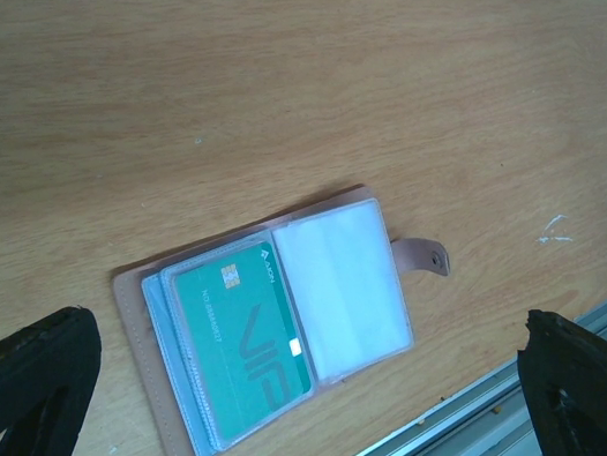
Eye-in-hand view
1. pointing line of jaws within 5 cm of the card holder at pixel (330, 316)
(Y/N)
N
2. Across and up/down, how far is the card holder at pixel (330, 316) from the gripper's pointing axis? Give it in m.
0.011 m right / 0.112 m down
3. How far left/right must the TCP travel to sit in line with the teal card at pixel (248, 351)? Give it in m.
0.031 m left
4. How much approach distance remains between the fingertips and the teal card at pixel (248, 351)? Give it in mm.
96 mm
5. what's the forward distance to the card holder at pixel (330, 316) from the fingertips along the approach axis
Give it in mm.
124 mm
